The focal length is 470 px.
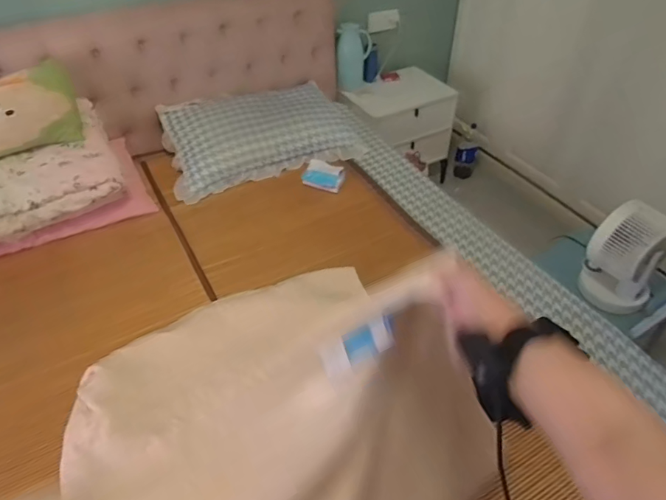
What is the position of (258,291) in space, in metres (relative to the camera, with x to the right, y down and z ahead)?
(-0.223, 0.125, 1.423)

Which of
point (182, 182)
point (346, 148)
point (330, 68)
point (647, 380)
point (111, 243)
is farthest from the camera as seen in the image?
point (330, 68)

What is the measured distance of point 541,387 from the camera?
0.444 m

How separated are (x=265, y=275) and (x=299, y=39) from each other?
1.182 meters

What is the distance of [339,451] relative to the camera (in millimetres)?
886

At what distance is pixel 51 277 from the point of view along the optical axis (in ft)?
5.006

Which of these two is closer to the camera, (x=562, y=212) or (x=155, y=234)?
(x=155, y=234)

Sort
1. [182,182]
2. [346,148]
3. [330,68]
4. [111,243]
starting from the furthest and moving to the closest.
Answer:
[330,68] → [346,148] → [182,182] → [111,243]

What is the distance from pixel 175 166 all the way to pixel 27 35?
648 mm

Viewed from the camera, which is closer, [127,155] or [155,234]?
[155,234]

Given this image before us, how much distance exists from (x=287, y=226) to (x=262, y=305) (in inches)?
18.23

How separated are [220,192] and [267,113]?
43.3 centimetres

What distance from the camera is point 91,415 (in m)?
1.120

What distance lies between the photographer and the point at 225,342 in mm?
1293

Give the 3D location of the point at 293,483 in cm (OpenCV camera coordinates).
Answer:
(-7.4, 43.5, 87.9)

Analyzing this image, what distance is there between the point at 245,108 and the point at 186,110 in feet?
0.814

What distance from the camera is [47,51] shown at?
5.668 ft

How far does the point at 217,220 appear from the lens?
176.1cm

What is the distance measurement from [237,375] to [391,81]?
1.927 meters

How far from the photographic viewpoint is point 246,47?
82.10 inches

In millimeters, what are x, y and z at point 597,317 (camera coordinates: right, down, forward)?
(769, 196, 1365)

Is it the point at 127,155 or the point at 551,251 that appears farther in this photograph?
the point at 127,155

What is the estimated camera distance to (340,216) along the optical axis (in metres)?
1.792
